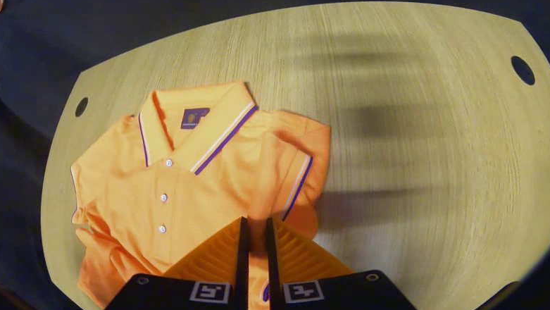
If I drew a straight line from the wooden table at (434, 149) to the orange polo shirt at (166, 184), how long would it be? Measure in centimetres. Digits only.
28.5
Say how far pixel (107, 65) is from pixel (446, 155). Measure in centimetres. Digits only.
63.4
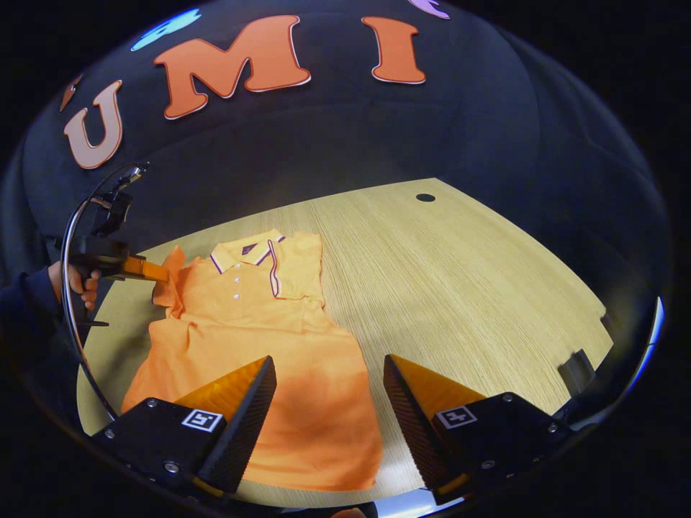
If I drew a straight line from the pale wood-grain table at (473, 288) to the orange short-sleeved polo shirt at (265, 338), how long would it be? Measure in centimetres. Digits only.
32.6
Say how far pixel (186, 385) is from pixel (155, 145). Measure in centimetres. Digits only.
60.1
